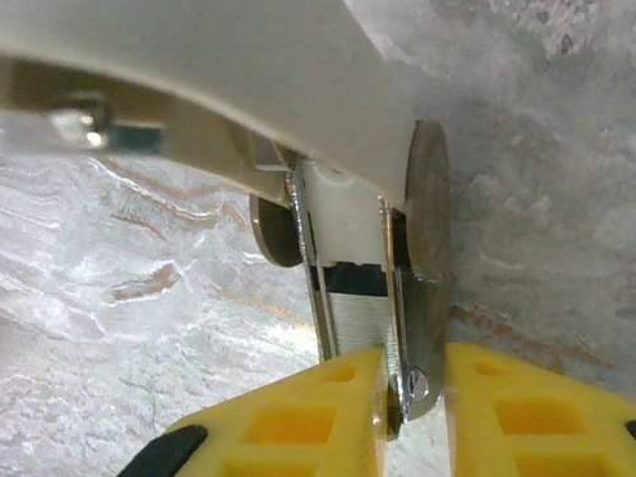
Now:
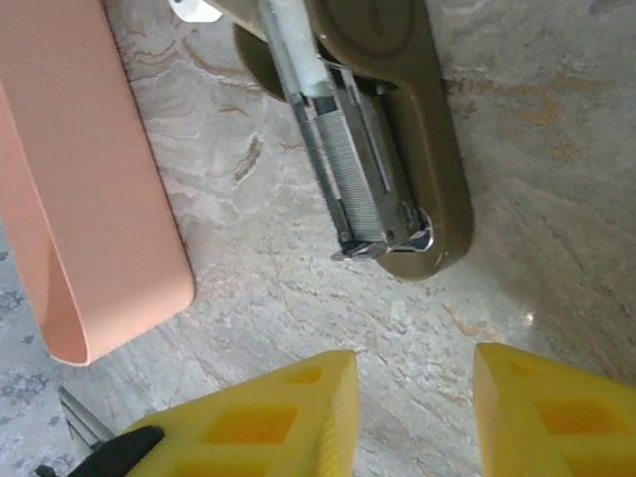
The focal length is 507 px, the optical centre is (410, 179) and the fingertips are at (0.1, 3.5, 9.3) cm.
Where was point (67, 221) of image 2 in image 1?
out of view
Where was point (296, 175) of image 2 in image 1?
[227, 324]
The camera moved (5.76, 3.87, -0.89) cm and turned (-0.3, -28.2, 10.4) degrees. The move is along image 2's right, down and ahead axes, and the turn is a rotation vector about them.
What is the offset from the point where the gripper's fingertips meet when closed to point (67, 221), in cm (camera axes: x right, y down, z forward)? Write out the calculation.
In image 1: out of view, so can't triangulate
Estimated depth ≈ 18.1 cm
Right of the camera ≈ -12.4 cm
Down from the camera ≈ 1.5 cm
Offset = (right, down, depth) − fingertips = (-12.4, 1.5, 18.1) − (0.1, 3.5, 9.3) = (-12.5, -2.0, 8.8) cm
Between the fingers? no
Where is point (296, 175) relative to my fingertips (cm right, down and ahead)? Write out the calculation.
In image 1: (227, 324)
Lens distortion: small
Corrected for the turn = (227, 324) rotated by (0.3, 28.2, -10.4) degrees = (511, 323)
Shift in x = 511 − 296 = 215 px
Pixels from centre = 511 − 410 = 101 px
Depth = (focal length × move right − pixels from centre × move ahead) ÷ shift = (507 × 5.76 − 101 × (-0.89)) ÷ 215 = (2920.32 − (-89.89)) ÷ 215 = 3010.21 ÷ 215 = 14.0 cm
Right of the camera = (x − centre x) × depth ÷ focal length = (296 − 410) × 14.0 ÷ 507 = -3.1 cm
Down from the camera = (y − centre y) × depth ÷ focal length = (175 − 179) × 14.0 ÷ 507 = -0.1 cm
Offset = (right, down, depth) − fingertips = (-3.1, -0.1, 14.0) − (0.1, 3.5, 9.3) = (-3.2, -3.6, 4.7) cm
Between the fingers? no
